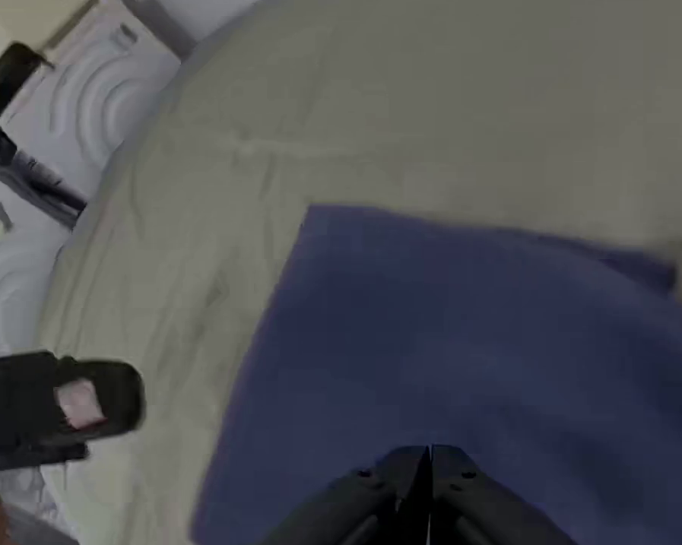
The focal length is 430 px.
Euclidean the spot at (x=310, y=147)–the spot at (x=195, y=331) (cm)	17.1
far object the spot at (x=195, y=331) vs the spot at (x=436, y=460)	spot at (x=195, y=331)
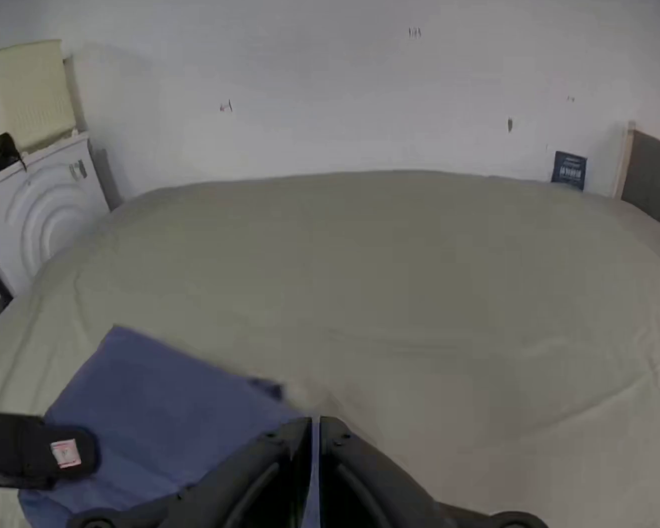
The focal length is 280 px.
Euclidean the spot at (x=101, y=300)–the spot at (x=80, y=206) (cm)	75.1
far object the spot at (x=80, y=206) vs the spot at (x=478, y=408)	spot at (x=80, y=206)
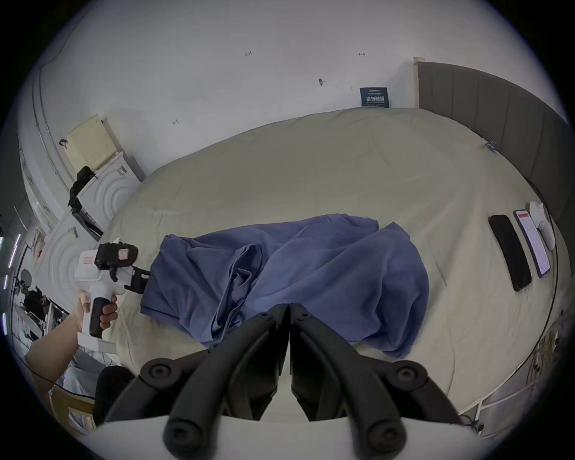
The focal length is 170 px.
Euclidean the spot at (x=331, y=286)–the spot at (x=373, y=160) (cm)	31.7
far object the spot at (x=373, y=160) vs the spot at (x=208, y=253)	spot at (x=373, y=160)
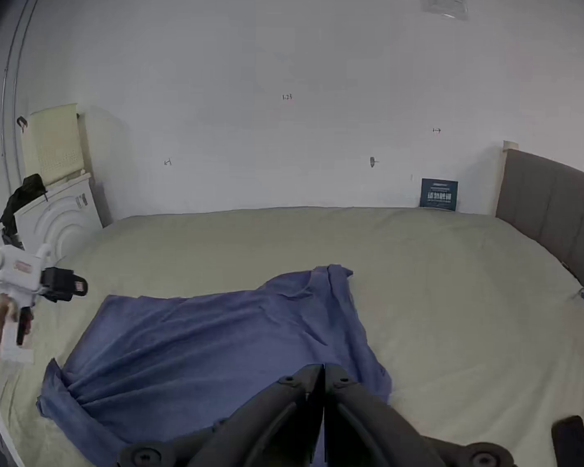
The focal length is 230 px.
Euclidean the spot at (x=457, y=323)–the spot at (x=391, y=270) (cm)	19.2
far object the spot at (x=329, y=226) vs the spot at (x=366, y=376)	spot at (x=329, y=226)
